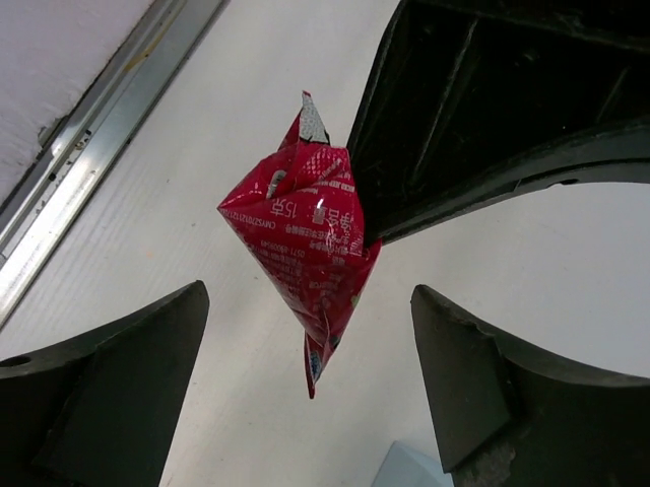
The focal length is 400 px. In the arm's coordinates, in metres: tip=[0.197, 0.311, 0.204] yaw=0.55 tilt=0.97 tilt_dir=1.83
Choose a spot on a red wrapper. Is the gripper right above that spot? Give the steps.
Red wrapper: at (295, 212)
Spot straight below the gripper: (308, 293)
Error right in the image ≈ -0.018 m
Error up in the image ≈ 0.026 m
Image right, in the arm's axes = (cos(yaw), sin(yaw)) = (cos(0.55), sin(0.55)) = (0.853, 0.523)
Image up, in the arm's axes = (-sin(yaw), cos(yaw)) = (-0.523, 0.853)
Move = error right × image right + error up × image up = -0.018 × (0.853, 0.523) + 0.026 × (-0.523, 0.853) = (-0.029, 0.013) m
Target = tip + move = (0.197, 0.311) + (-0.029, 0.013) = (0.168, 0.324) m
Distance to move = √((-0.029)² + 0.013²) = 0.032 m
Lined up (within 0.02 m)? 0.032 ≥ 0.02, so no
